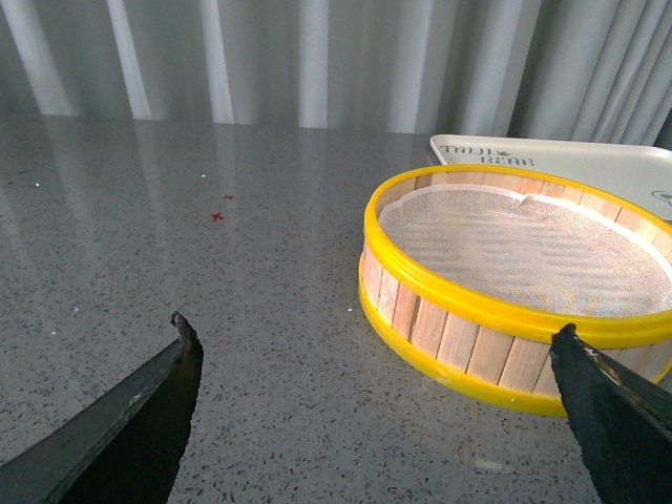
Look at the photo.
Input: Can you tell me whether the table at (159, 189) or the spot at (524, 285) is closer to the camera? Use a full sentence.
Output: Measured from the camera, the closer of the table at (159, 189) and the spot at (524, 285) is the spot at (524, 285).
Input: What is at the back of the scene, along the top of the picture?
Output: It is a pale grey curtain hanging in vertical folds.
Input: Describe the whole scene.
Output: A dark grey speckled surface stretches back to a pale curtain. On the right is a round, open container with wooden slat sides and yellow rims, with a flat, pale item bearing lettering behind it. Two dark gripper fingers reach in from the bottom corners.
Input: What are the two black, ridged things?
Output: The gripper's fingers.
